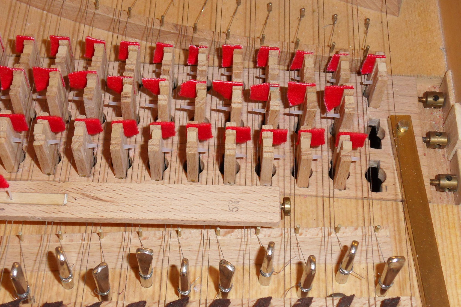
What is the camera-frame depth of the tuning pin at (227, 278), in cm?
27.8
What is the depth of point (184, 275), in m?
0.276
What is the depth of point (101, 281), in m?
0.276
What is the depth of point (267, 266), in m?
0.279
